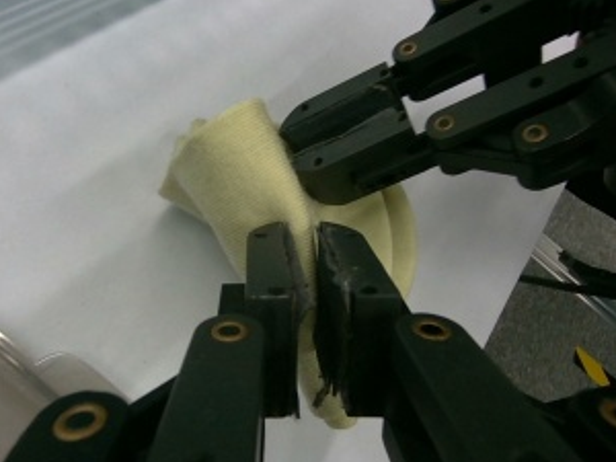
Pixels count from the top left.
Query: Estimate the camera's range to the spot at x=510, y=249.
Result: around 20.2 cm
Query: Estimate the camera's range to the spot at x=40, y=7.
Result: around 16.3 cm
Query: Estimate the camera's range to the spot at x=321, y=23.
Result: around 22.0 cm
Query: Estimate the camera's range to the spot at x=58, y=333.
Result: around 12.2 cm
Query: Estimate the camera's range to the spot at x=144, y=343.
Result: around 13.0 cm
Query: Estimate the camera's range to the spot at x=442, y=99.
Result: around 22.7 cm
